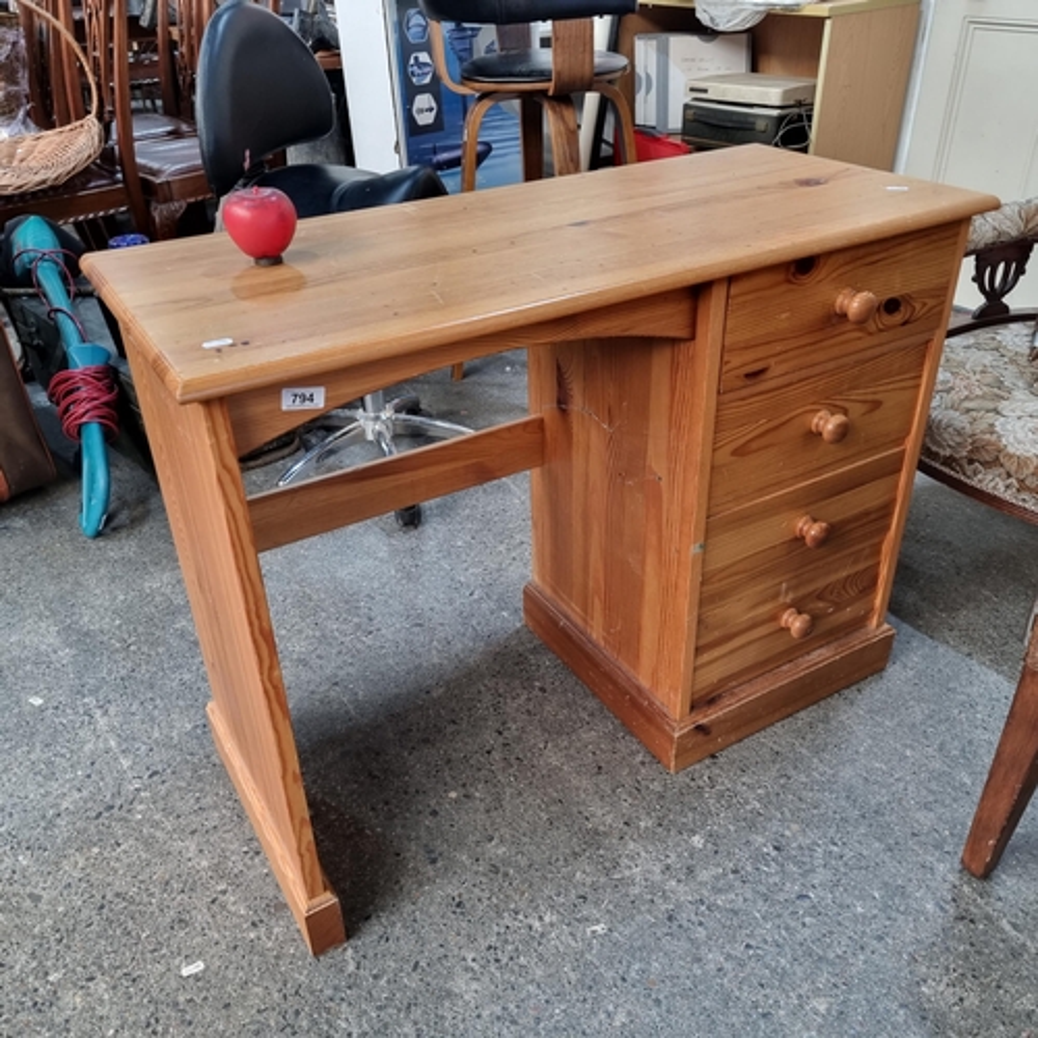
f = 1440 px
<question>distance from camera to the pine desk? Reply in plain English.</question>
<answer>Close to 188 cm.</answer>
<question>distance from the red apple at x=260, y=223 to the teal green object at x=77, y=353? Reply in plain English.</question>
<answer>Roughly 112 cm in a straight line.</answer>
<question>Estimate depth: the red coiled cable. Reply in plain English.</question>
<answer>259 cm from the camera.</answer>
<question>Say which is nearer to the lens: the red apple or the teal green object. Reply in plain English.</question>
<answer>That's the red apple.</answer>
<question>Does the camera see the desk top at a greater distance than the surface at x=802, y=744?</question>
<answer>No.</answer>
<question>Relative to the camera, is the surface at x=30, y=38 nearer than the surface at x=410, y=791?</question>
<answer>No.</answer>
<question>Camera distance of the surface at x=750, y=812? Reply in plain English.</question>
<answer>Depth: 193 cm.</answer>
